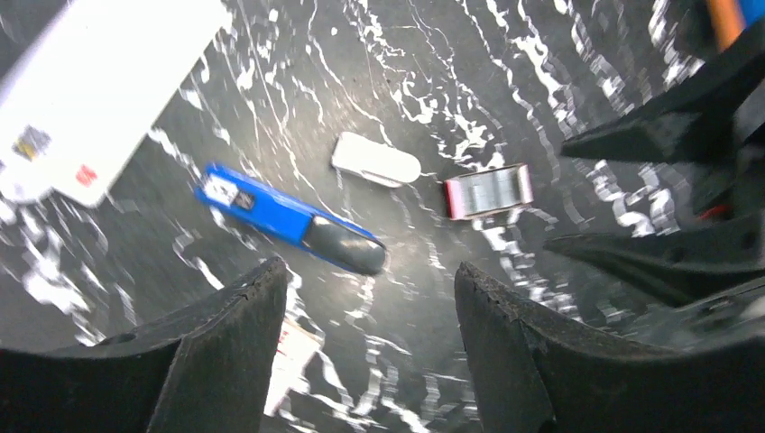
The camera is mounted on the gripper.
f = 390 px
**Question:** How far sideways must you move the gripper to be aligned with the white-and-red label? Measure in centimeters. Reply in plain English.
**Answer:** Centering the tool tip on the white-and-red label calls for a sideways translation of 19.5 centimetres to the left.

